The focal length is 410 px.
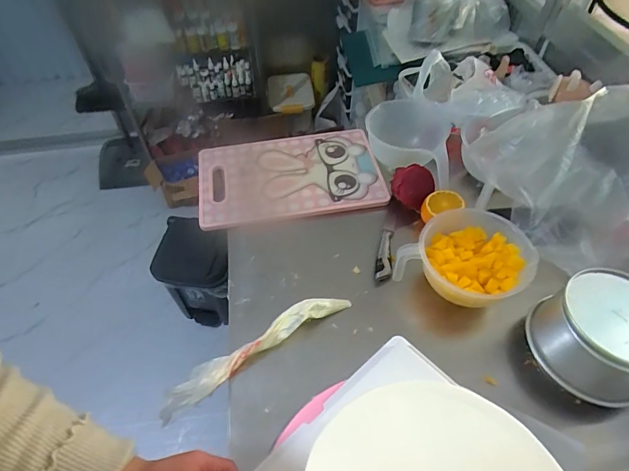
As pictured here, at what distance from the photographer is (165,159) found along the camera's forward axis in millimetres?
1731

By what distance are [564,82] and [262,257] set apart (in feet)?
2.285

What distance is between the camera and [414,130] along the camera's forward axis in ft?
2.766

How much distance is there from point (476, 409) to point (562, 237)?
16.28 inches

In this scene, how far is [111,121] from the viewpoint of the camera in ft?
6.434

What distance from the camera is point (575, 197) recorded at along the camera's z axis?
2.247ft

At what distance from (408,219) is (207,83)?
1.157m

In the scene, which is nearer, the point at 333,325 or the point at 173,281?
the point at 333,325

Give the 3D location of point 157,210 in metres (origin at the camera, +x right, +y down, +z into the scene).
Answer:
(-0.659, -0.103, 1.677)

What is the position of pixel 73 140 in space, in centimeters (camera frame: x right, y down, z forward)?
(-128.3, -50.6, 211.7)

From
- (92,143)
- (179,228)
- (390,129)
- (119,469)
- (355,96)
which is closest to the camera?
(119,469)

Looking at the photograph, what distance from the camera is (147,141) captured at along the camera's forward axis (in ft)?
5.838

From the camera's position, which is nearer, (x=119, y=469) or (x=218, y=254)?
(x=119, y=469)

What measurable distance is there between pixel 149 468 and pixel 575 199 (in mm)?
714

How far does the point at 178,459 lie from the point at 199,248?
815 millimetres

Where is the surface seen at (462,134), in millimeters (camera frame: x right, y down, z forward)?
(283, -195, 800)

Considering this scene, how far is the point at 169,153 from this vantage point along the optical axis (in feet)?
5.545

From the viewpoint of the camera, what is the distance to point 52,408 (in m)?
0.390

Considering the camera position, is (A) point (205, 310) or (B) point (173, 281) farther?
(A) point (205, 310)

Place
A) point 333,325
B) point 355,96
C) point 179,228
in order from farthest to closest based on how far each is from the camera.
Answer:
1. point 355,96
2. point 179,228
3. point 333,325

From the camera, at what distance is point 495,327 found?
26.85 inches

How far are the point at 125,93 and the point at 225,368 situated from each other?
4.461 feet

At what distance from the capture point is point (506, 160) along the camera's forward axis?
2.213ft
